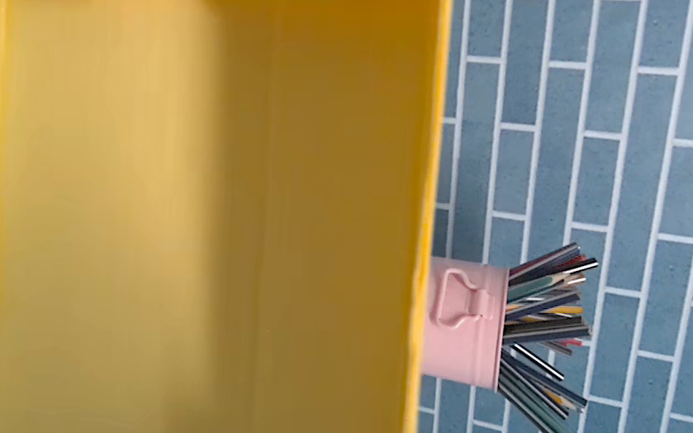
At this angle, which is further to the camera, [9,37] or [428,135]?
[9,37]

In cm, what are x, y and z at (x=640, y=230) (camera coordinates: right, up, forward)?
(30.3, -1.2, 57.4)

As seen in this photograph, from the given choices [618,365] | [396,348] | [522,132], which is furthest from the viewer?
[618,365]

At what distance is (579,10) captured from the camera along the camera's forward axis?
528 mm

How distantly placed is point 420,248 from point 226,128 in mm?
63

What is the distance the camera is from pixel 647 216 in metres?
0.57

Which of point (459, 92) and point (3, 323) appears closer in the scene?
point (3, 323)

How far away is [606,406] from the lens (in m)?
0.64

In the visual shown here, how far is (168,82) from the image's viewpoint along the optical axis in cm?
13.6

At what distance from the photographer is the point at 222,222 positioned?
140mm

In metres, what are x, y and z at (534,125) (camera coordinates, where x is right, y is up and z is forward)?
(0.197, 0.090, 0.574)

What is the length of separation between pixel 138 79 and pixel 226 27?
0.084 feet

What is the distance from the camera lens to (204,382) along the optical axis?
0.14 meters

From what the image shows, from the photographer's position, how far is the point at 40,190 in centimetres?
14.3

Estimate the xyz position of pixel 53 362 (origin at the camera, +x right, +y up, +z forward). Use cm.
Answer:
(-7.5, -3.4, 14.8)

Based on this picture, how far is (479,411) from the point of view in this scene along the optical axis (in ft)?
2.29

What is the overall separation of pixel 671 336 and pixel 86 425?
61.0 cm

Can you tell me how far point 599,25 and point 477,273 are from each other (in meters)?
0.27

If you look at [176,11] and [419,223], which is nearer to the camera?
[419,223]

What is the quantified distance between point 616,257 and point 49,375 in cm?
56.9

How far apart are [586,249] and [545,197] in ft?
0.22

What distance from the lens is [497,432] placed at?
69.8 centimetres

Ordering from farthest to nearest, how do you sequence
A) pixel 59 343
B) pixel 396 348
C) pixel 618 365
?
pixel 618 365 > pixel 59 343 > pixel 396 348
